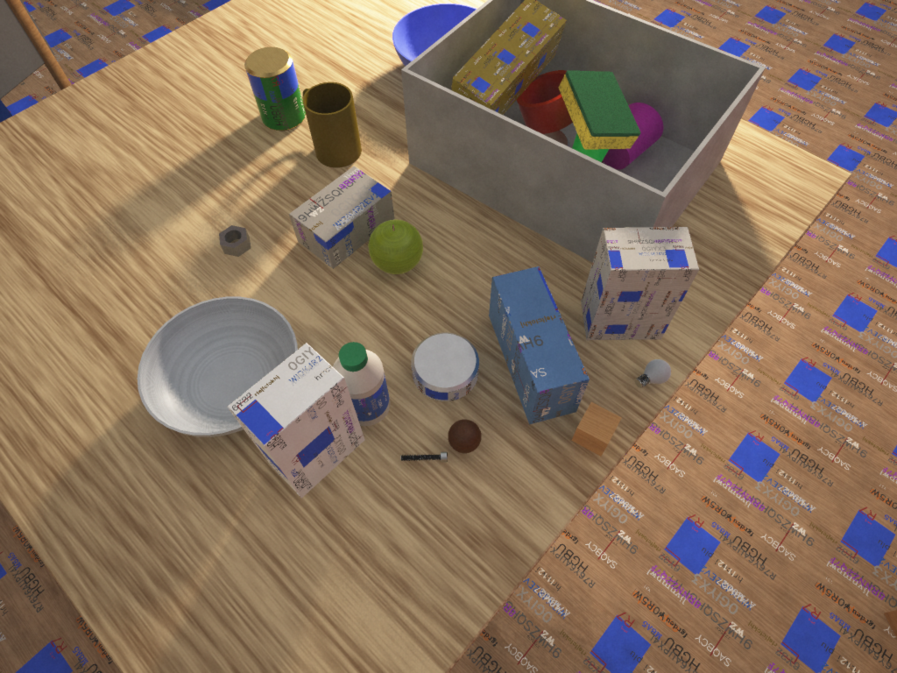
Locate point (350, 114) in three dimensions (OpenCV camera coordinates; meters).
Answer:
(-0.147, -0.334, 0.933)

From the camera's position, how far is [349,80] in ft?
3.644

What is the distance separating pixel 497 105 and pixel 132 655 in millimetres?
809

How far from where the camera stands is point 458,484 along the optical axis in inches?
28.56

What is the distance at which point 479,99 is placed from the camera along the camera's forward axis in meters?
0.874

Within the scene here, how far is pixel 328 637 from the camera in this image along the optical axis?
0.643 metres

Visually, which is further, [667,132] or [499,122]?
[667,132]

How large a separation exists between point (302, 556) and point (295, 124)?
0.701 m

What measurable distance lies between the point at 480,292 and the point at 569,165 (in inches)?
8.12

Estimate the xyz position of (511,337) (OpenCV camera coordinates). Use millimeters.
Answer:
(76, 2, 748)

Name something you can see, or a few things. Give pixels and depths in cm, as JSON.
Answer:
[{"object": "can", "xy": [275, 88], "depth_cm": 96.9}]

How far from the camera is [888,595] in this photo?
1415 mm

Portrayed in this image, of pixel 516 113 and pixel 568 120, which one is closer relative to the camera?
pixel 568 120

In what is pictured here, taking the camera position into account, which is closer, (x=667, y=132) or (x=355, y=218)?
(x=355, y=218)

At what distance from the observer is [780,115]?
2.259 metres

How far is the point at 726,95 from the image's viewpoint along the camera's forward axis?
35.69 inches

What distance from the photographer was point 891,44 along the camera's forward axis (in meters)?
2.470

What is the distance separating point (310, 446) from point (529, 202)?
0.465 metres
